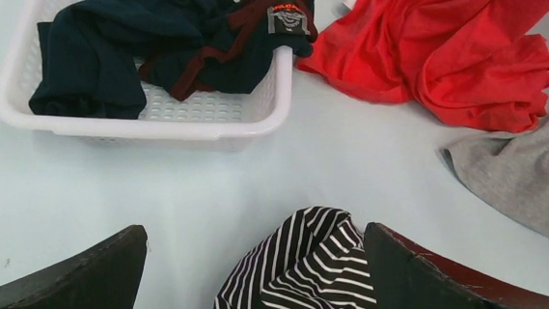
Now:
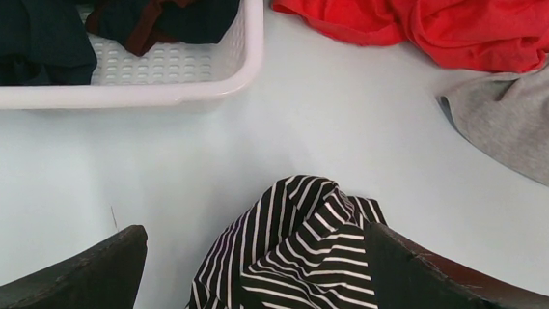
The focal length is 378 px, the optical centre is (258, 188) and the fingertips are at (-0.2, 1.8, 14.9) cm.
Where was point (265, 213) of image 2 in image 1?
[285, 238]
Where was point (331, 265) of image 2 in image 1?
[342, 285]
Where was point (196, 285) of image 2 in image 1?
[218, 301]
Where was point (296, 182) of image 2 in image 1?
[314, 211]
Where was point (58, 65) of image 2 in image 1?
[115, 103]
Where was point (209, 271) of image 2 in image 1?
[232, 289]
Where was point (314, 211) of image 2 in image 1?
[329, 235]
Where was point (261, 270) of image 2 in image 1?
[280, 287]
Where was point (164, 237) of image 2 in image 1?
[192, 257]
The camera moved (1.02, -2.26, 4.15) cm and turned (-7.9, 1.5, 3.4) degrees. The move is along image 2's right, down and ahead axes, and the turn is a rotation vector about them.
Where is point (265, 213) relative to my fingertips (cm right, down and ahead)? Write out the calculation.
Same point in image 1: (285, 238)
Lens distortion: small
Corrected for the turn = (285, 238) rotated by (7.9, -1.5, -3.4) degrees = (276, 184)
Parallax in y = 184 - 213 = -29 px
Pixels from centre = 184 - 188 = -4 px
Depth = (focal length * move down - pixels from centre * move ahead) / parallax = (378 * (-2.26) - (-4) * 4.15) / (-29) = (-854.28 - (-16.6)) / (-29) = -837.68 / (-29) = 28.9 cm
Right of the camera = (x - centre x) * depth / focal length = (265 - 258) * 28.9 / 378 = 0.5 cm
Down from the camera = (y - centre y) * depth / focal length = (213 - 188) * 28.9 / 378 = 1.9 cm
From the fingertips = (right, down, depth) - fingertips = (0.5, 1.9, 28.9) - (-0.2, 1.8, 14.9) = (0.7, 0.1, 14.0) cm
If I closed now, would that point be between the fingertips? no
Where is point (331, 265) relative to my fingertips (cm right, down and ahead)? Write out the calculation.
Same point in image 1: (342, 285)
Lens distortion: small
Corrected for the turn = (342, 285) rotated by (7.9, -1.5, -3.4) degrees = (334, 226)
Parallax in y = 226 - 265 = -39 px
Pixels from centre = 226 - 188 = 38 px
Depth = (focal length * move down - pixels from centre * move ahead) / parallax = (378 * (-2.26) - 38 * 4.15) / (-39) = (-854.28 - 157.7) / (-39) = -1011.98 / (-39) = 25.9 cm
Right of the camera = (x - centre x) * depth / focal length = (331 - 258) * 25.9 / 378 = 5.0 cm
Down from the camera = (y - centre y) * depth / focal length = (265 - 188) * 25.9 / 378 = 5.3 cm
From the fingertips = (right, down, depth) - fingertips = (5.0, 5.3, 25.9) - (-0.2, 1.8, 14.9) = (5.2, 3.5, 11.0) cm
If I closed now, would that point be between the fingertips? no
